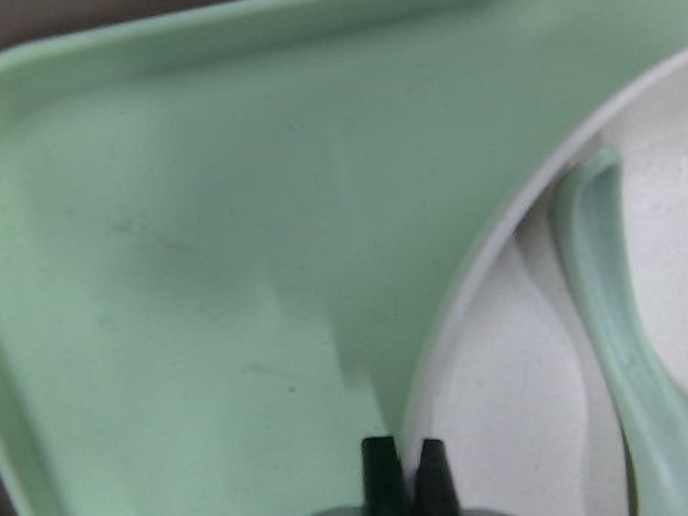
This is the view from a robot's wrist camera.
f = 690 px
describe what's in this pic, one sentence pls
A white bowl with a pale green spoon in it sits on a light green tray, with dark gripper fingertips at the bowl's rim.
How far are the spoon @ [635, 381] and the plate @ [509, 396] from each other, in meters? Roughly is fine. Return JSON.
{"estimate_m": 0.04}
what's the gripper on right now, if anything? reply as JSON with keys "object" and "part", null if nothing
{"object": "white bowl", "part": "rim"}
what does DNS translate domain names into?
IP addresses
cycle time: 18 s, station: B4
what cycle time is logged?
The logged cycle time is 18 s.
